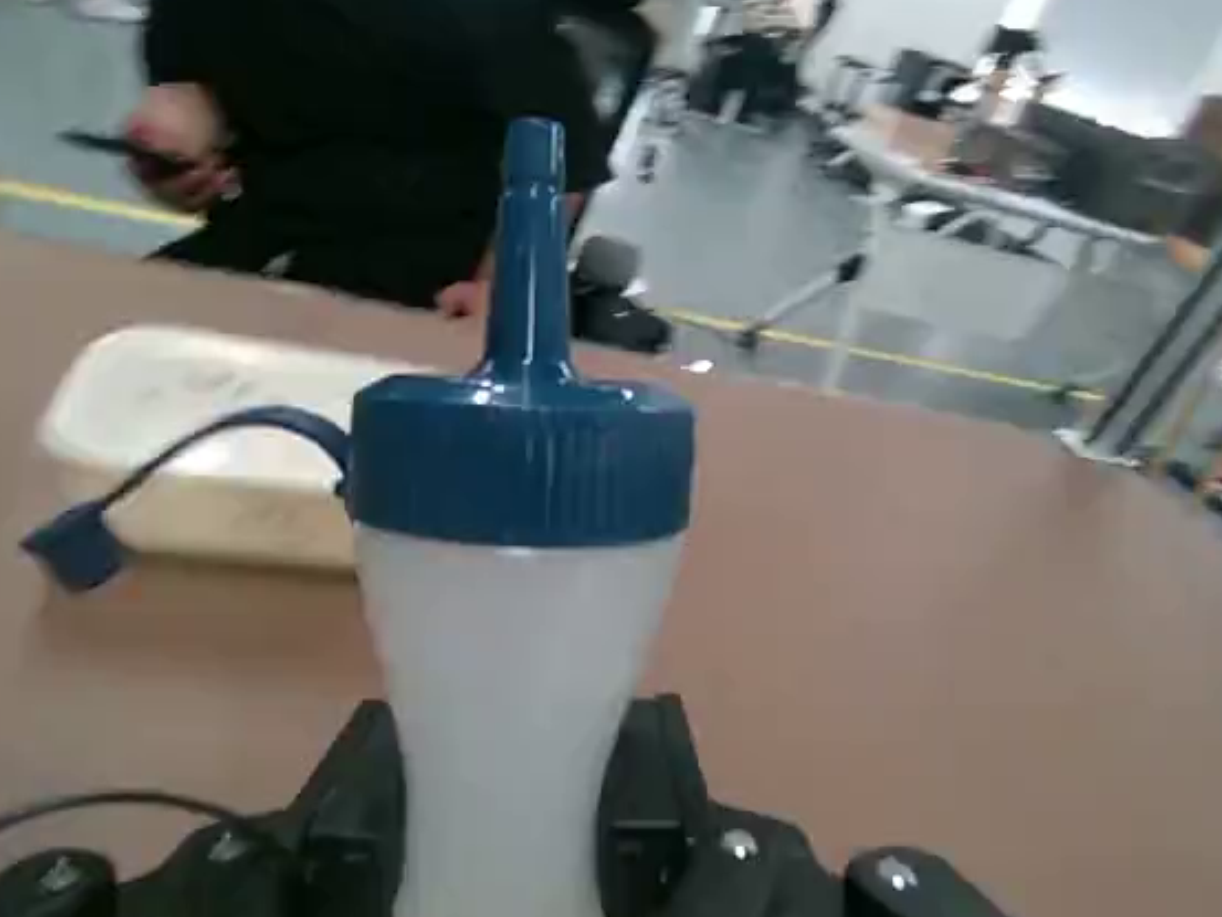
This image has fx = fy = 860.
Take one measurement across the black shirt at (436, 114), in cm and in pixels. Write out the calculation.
Physical span ≈ 45.9 cm
Edge pixels: (226, 114), (595, 114)
Span in pixels = 595 - 226 = 369 px
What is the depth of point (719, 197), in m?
4.436
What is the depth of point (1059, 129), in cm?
236.8
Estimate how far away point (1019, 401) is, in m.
3.187
